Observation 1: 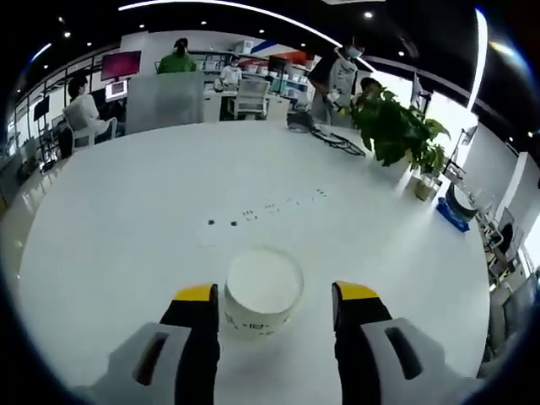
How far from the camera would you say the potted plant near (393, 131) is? 41.4cm.
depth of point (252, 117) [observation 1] 253.4cm.
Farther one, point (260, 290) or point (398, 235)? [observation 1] Point (398, 235).
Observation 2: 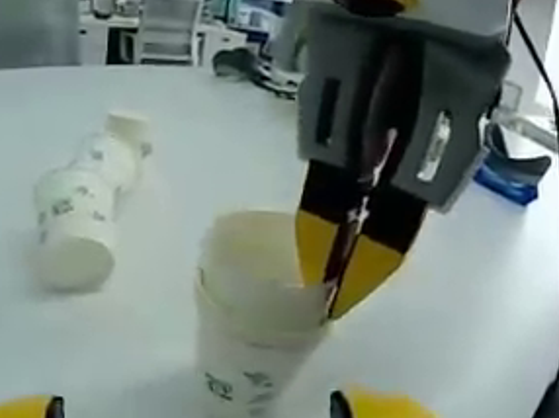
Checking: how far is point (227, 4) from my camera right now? 367.6cm.
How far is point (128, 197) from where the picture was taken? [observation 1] 25.6cm.
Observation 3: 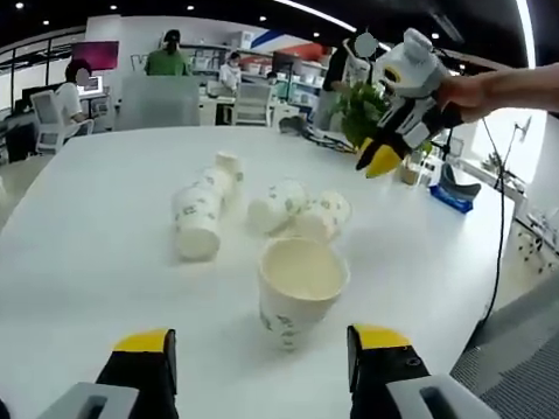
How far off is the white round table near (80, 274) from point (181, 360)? 17.6cm.
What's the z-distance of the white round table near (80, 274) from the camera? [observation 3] 22.4cm.
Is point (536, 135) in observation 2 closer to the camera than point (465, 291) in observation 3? No.
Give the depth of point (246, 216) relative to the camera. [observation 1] 27.8cm.
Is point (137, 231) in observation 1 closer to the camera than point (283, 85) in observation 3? Yes.
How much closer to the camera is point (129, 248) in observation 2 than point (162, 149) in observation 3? 35.3cm.
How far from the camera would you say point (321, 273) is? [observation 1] 21.3cm.
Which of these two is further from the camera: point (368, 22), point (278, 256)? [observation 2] Point (278, 256).
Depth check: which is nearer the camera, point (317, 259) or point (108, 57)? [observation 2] Point (317, 259).
